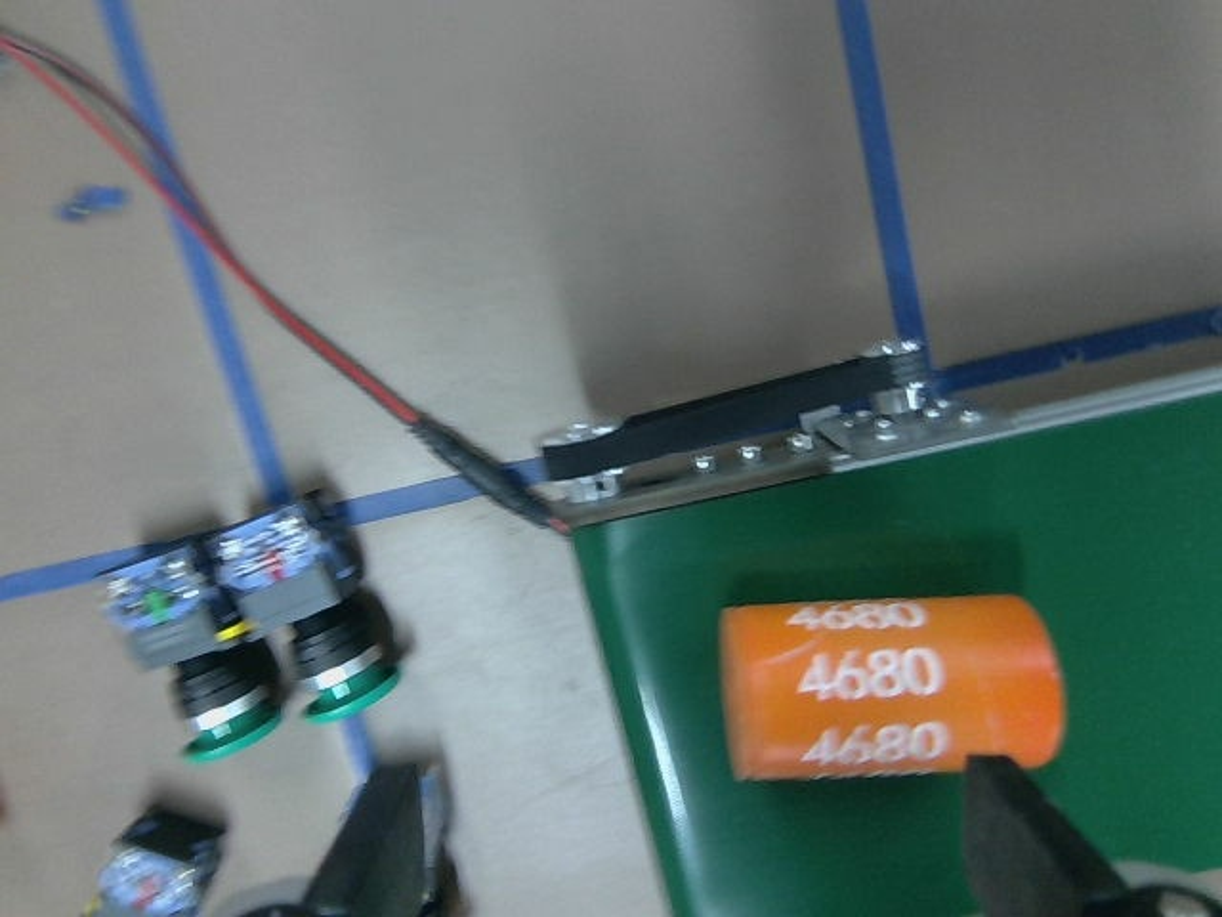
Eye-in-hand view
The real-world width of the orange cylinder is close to 47 mm.
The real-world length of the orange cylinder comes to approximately 89 mm.
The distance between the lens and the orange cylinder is 235 mm.
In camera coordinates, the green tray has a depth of 255 mm.
